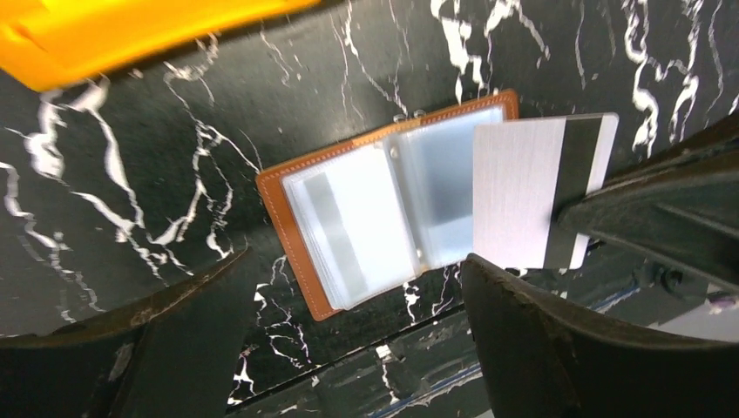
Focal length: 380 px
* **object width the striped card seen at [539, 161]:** 2.0 inches.
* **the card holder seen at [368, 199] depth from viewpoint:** 8.8 inches.
